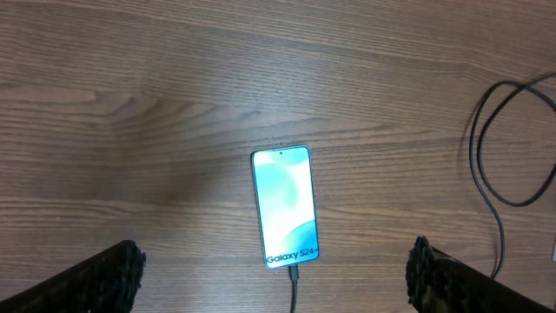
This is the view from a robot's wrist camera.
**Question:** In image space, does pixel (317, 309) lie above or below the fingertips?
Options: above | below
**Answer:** below

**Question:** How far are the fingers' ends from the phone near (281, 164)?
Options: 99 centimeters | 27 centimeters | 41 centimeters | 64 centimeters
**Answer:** 27 centimeters

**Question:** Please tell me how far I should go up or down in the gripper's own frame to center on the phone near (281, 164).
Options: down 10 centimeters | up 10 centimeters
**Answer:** down 10 centimeters

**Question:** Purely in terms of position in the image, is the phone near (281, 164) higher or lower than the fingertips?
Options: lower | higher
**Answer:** higher

